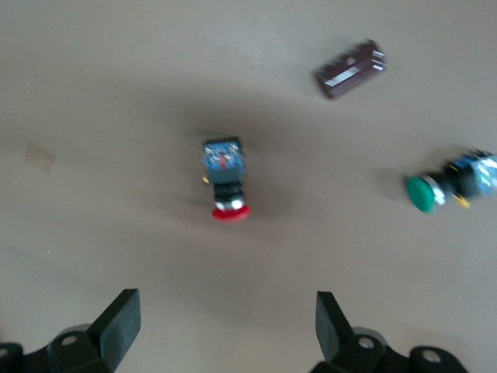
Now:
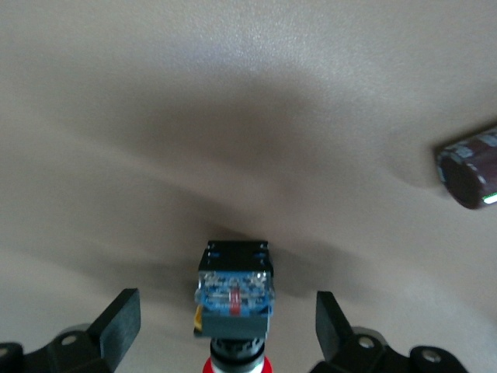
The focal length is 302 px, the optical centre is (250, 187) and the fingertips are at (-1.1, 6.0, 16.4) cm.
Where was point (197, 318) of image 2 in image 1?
[205, 176]
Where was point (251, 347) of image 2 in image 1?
[233, 187]
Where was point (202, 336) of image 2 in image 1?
[208, 183]
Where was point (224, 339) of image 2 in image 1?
[219, 184]
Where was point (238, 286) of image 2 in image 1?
[223, 152]
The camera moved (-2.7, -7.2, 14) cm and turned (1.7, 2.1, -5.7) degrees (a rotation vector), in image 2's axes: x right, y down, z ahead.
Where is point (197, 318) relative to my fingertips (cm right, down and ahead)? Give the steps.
In image 1: (205, 176)
Lens distortion: small
Corrected for the turn = (205, 176) rotated by (-1.7, -2.1, 5.7) degrees = (195, 180)
Parallax in y = 180 − 318 = -138 px
Pixels from centre = 180 − 187 = -7 px
Depth = (focal length × move down − pixels from centre × move ahead) ÷ parallax = (302 × (-7.2) − (-7) × 14) ÷ (-138) = (-2174.4 − (-98)) ÷ (-138) = -2076.4 ÷ (-138) = 15.0 cm
Right of the camera = (x − centre x) × depth ÷ focal length = (197 − 250) × 15.0 ÷ 302 = -2.6 cm
Down from the camera = (y − centre y) × depth ÷ focal length = (318 − 187) × 15.0 ÷ 302 = 6.5 cm
From the fingertips = (right, down, depth) − fingertips = (-2.6, 6.5, 15.0) − (-1.1, 6.0, 16.4) = (-1.5, 0.5, -1.4) cm
Between the fingers? yes
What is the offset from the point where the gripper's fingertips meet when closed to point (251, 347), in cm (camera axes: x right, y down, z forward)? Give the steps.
In image 1: (233, 187)
Lens distortion: small
Corrected for the turn = (233, 187) rotated by (-1.7, -2.1, 5.7) degrees = (222, 194)
Parallax in y = 194 − 347 = -153 px
Pixels from centre = 194 − 187 = 7 px
Depth = (focal length × move down − pixels from centre × move ahead) ÷ parallax = (302 × (-7.2) − 7 × 14) ÷ (-153) = (-2174.4 − 98) ÷ (-153) = -2272.4 ÷ (-153) = 14.9 cm
Right of the camera = (x − centre x) × depth ÷ focal length = (251 − 250) × 14.9 ÷ 302 = 0.0 cm
Down from the camera = (y − centre y) × depth ÷ focal length = (347 − 187) × 14.9 ÷ 302 = 7.9 cm
From the fingertips = (right, down, depth) − fingertips = (0.0, 7.9, 14.9) − (-1.1, 6.0, 16.4) = (1.1, 1.9, -1.5) cm
Between the fingers? maybe
